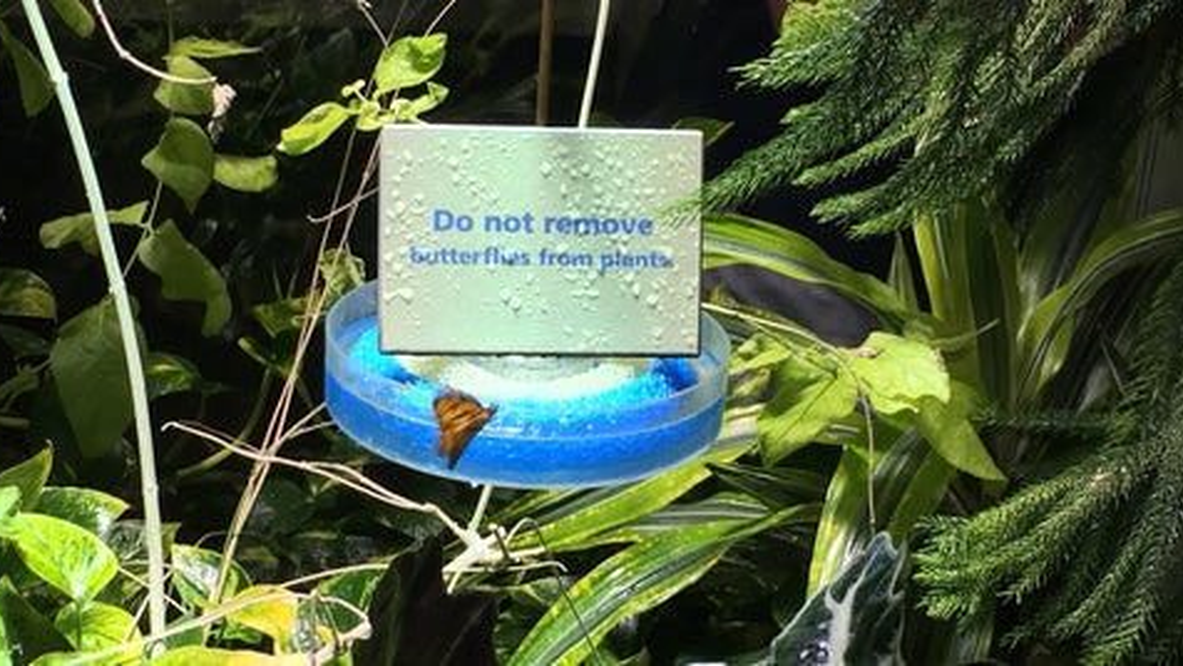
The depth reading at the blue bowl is 1.012 m.
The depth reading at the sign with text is 1.017 m.
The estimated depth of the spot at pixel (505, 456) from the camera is 0.980 m.
